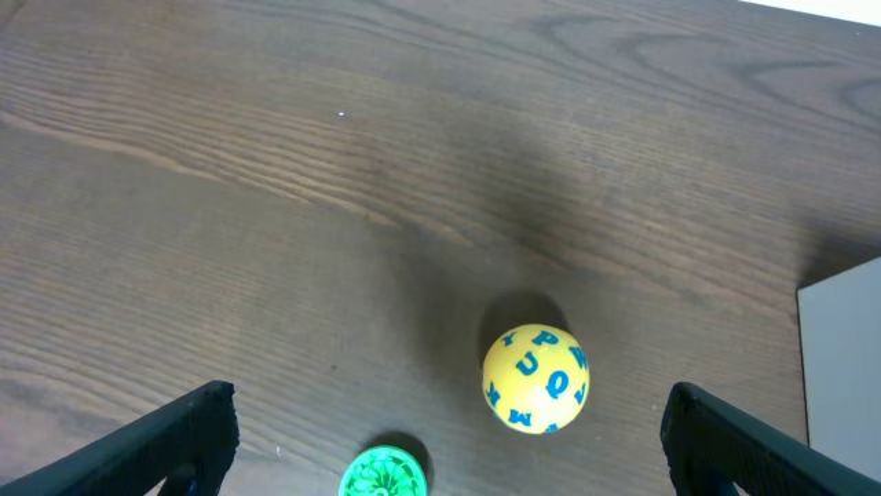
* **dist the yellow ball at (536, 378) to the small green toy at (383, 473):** 4 inches
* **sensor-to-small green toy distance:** 10 inches
